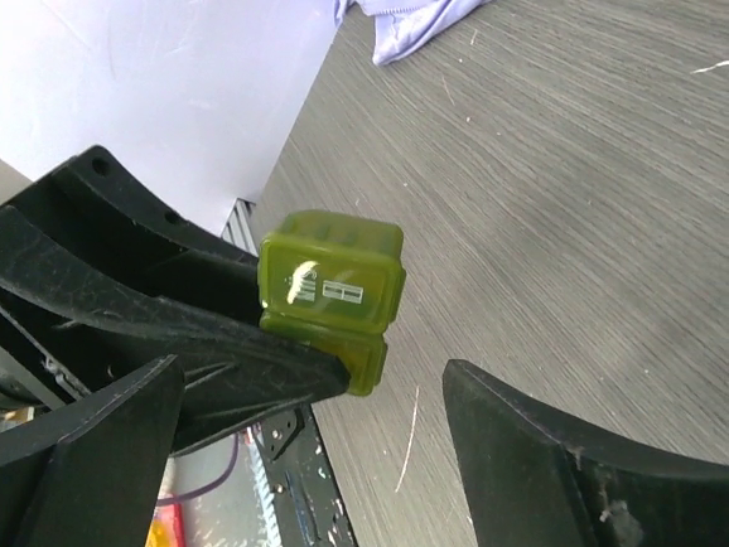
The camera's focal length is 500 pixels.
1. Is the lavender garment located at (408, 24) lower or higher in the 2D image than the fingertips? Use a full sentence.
The lavender garment located at (408, 24) is higher in the 2D image.
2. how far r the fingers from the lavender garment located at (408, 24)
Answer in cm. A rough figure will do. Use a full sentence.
Measured at the fingertips, my distance to the lavender garment is 39 centimetres.
